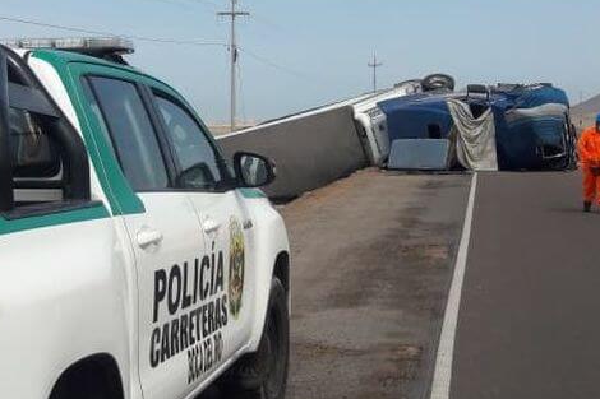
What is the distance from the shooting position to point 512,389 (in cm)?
738

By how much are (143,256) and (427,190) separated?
23.3 metres

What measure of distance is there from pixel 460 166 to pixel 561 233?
18.7 meters

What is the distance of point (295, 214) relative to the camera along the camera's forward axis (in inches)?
840

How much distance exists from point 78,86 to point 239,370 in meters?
2.40

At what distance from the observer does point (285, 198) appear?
2981cm

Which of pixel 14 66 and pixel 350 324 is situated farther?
pixel 350 324

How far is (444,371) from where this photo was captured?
7838mm

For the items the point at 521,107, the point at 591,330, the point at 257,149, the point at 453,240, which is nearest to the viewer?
the point at 591,330

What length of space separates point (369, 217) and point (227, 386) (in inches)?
558

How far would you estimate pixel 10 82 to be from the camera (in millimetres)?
3978

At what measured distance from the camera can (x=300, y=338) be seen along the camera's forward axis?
9.12 meters

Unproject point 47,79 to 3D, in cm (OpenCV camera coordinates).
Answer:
(-93, -44, 410)

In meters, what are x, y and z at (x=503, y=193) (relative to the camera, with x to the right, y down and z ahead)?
(4.65, -0.15, 25.83)

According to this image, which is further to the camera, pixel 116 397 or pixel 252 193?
pixel 252 193

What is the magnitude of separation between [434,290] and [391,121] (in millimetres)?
26155

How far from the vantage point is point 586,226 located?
59.8 ft

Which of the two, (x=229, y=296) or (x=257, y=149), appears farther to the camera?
(x=257, y=149)

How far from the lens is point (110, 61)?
491 centimetres

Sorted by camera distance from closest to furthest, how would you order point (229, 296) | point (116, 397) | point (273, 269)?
1. point (116, 397)
2. point (229, 296)
3. point (273, 269)

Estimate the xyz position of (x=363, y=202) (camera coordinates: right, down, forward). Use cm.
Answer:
(133, 5, 2373)

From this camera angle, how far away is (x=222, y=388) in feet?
20.6

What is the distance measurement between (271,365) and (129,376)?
258 cm
